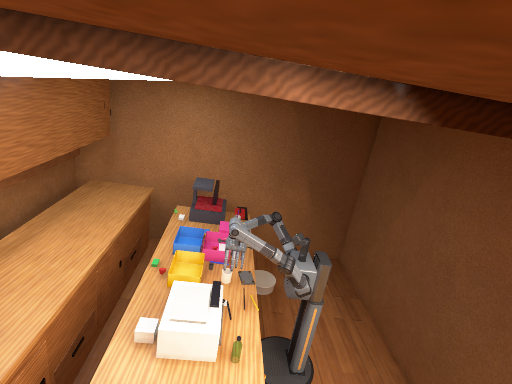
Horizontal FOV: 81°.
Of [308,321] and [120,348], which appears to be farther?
[308,321]

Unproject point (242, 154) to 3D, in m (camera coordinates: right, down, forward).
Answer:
(-0.200, -0.556, 4.437)

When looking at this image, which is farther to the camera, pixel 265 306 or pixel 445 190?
pixel 265 306

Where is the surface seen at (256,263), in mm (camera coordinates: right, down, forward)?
(8, 1106, 4627)

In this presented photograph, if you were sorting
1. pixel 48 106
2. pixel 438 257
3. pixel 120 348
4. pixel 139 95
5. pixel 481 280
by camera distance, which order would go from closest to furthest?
1. pixel 120 348
2. pixel 481 280
3. pixel 48 106
4. pixel 438 257
5. pixel 139 95

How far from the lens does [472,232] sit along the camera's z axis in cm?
254.4

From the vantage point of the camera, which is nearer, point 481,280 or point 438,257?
point 481,280

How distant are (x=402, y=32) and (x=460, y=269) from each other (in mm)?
3063

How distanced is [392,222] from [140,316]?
3041 millimetres

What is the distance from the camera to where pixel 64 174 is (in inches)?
161.03

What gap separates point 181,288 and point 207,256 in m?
0.761

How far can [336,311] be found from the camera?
3885mm

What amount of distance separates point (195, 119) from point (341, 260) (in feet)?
10.775

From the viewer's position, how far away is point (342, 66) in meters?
0.426

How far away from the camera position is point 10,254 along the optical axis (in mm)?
2437

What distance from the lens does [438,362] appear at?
2.717 m

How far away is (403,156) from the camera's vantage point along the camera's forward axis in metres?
3.691

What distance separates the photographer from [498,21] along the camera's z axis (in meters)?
0.137

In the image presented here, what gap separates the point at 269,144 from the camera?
4409mm

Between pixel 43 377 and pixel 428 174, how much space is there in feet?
12.295

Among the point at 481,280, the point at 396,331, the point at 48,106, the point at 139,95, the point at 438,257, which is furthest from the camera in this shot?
the point at 139,95

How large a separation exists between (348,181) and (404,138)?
3.788ft

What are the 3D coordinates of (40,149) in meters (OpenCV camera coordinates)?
(-1.842, -0.363, 2.557)
